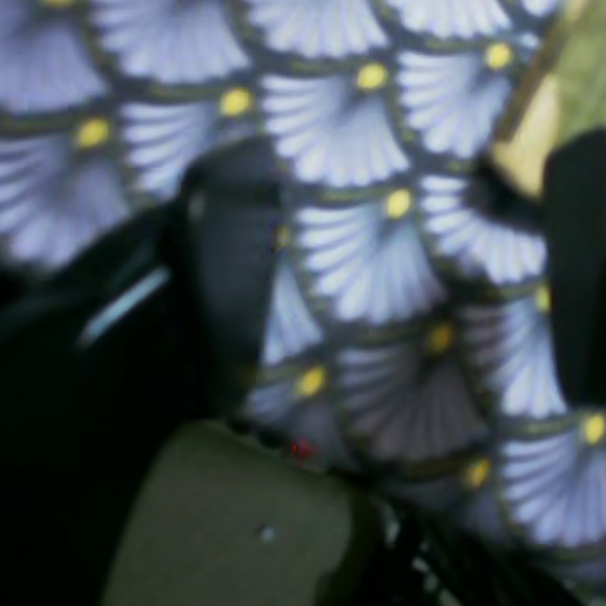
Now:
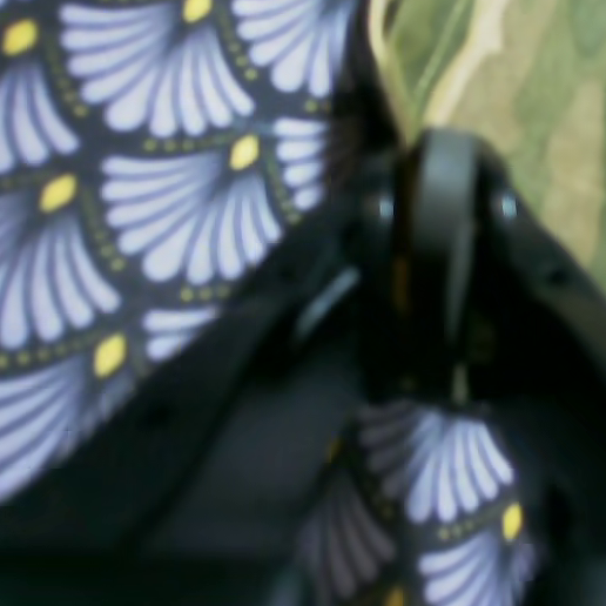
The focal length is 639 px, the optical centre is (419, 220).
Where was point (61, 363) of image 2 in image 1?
[369, 198]
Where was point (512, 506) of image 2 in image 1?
out of view
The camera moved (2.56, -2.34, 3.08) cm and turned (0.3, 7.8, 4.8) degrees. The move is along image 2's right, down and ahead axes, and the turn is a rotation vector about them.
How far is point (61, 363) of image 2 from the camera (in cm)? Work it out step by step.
Match in image 1: (369, 198)
Lens distortion: small
Without the rotation = (369, 198) rotated by (-0.3, -7.8, -4.8) degrees = (279, 209)
Disparity in x = 279 - 61 = 218 px
Pixels from centre = 279 - 419 = -140 px
Depth = (focal length × move right - pixels from centre × move ahead) / disparity = (639 × 2.56 - (-140) × 3.08) / 218 = (1635.84 - (-431.2)) / 218 = 2067.04 / 218 = 9.5 cm
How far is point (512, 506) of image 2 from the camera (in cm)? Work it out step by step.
Match in image 1: out of view, so can't triangulate
Depth by eye ≈ 11.1 cm
